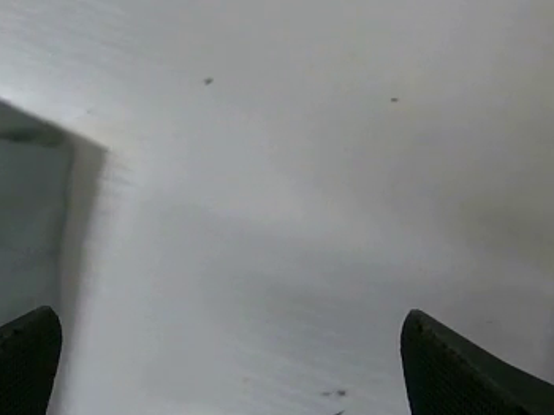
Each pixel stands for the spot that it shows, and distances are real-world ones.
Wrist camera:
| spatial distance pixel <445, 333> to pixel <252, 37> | 166 mm |
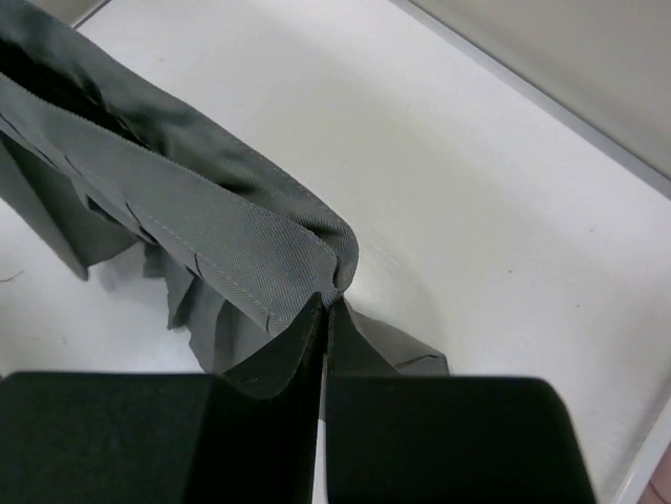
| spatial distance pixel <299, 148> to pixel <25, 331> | 411 mm |
